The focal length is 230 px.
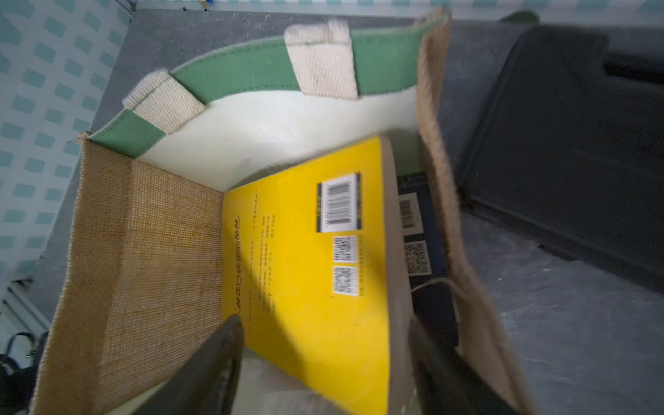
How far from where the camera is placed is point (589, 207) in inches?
7.97

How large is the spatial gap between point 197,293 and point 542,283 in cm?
36.5

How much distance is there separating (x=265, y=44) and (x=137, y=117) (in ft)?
0.356

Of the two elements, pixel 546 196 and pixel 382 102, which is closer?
pixel 382 102

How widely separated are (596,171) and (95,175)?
15.84 inches

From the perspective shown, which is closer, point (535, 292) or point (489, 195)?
point (489, 195)

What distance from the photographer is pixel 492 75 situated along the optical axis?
0.996ft

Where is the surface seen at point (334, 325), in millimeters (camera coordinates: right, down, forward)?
(5, 73, 145)

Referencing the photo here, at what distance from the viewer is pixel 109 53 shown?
62.5 centimetres

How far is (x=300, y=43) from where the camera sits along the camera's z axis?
11.5 cm

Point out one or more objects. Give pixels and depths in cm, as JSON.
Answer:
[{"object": "black case", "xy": [560, 143], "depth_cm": 21.5}]

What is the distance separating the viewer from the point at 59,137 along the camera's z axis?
0.582 meters

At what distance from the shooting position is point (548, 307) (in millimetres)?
252

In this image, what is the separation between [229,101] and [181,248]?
0.446 feet

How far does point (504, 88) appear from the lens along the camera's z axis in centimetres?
23.8

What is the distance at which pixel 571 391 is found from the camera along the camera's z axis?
0.237m

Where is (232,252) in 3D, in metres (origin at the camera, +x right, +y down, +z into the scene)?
(-0.097, 0.050, 0.240)

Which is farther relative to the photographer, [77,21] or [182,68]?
[77,21]
